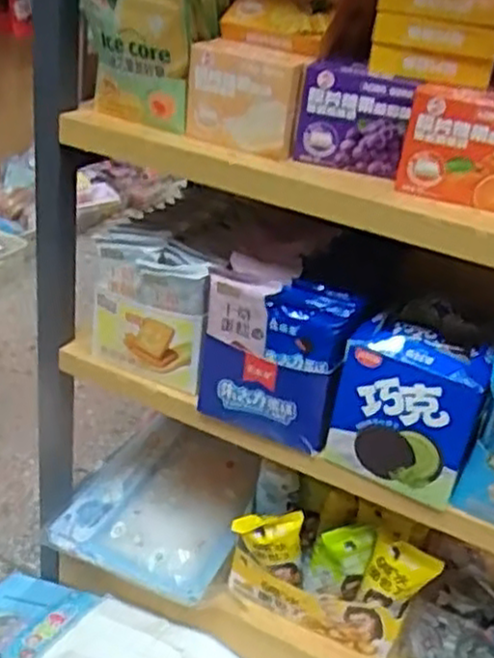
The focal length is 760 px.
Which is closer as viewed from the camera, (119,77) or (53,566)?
(119,77)

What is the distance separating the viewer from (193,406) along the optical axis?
29.72 inches

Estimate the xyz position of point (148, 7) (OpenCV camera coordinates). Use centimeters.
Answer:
(-7.8, -25.3, 60.2)

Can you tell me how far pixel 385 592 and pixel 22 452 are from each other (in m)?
0.675

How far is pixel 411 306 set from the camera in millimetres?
741

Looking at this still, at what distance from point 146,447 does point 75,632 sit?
0.268m

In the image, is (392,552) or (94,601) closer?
(392,552)

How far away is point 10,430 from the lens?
1.250 meters

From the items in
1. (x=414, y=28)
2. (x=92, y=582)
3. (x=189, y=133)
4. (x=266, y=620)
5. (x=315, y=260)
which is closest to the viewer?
(x=414, y=28)

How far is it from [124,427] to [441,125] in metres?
0.873

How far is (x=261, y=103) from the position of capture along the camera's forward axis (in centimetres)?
62.2

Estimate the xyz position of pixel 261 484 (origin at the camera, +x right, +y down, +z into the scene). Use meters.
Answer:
(0.016, 0.172, 0.839)

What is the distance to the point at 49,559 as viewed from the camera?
1.000 m

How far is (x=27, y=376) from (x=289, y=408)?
33.80 inches

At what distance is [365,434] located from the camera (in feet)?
2.180

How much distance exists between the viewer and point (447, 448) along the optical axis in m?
0.632

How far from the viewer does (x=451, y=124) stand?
569 mm

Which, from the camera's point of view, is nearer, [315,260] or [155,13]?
[155,13]

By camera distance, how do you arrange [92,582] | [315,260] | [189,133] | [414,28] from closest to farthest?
[414,28] → [189,133] → [315,260] → [92,582]

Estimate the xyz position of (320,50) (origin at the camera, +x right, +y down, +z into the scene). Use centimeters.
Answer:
(6.0, -22.8, 62.8)

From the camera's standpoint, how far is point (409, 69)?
599mm

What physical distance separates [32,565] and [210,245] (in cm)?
53.5

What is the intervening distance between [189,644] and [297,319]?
427mm
